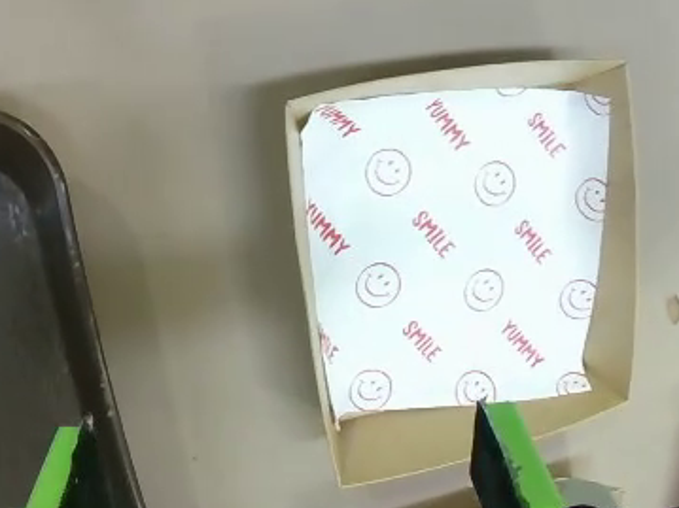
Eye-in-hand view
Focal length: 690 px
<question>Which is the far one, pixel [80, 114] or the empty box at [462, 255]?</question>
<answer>the empty box at [462, 255]</answer>
